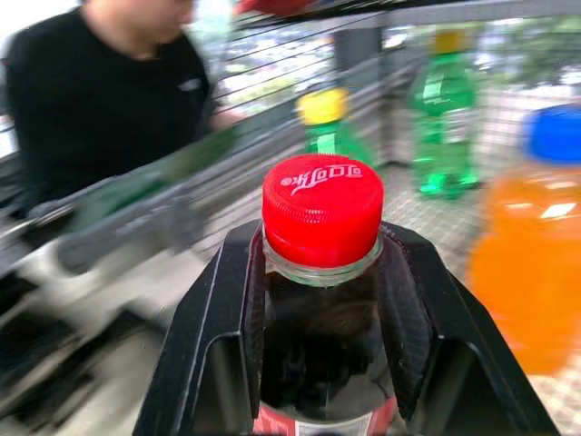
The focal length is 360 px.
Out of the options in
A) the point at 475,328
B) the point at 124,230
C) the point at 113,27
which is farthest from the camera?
the point at 113,27

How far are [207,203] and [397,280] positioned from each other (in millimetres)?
390

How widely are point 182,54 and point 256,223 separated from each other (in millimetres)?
865

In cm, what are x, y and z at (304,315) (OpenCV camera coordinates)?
(0.5, 2.4, 8.7)

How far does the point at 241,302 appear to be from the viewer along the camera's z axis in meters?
0.063

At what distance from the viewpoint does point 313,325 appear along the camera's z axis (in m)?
0.089

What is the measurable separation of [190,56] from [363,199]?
891 mm

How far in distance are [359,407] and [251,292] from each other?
0.056 meters

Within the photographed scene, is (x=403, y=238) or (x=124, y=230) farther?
(x=124, y=230)

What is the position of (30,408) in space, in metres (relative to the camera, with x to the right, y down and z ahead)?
(-0.113, 0.085, 0.158)

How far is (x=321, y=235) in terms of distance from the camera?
0.071 m

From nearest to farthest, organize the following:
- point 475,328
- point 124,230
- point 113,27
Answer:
point 475,328 → point 124,230 → point 113,27

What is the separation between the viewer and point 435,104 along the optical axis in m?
0.351

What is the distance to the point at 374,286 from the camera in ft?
0.275

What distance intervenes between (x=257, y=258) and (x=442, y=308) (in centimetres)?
3.7

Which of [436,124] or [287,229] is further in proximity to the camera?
[436,124]

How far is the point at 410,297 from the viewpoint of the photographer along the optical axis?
67mm

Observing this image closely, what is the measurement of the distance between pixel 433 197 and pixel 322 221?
1.154 ft

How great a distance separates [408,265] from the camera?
0.230ft

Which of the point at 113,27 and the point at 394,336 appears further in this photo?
the point at 113,27

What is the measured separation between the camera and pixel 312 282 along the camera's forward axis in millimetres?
79

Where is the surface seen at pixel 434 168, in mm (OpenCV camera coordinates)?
(159, -51, 380)

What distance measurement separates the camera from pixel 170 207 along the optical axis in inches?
15.46
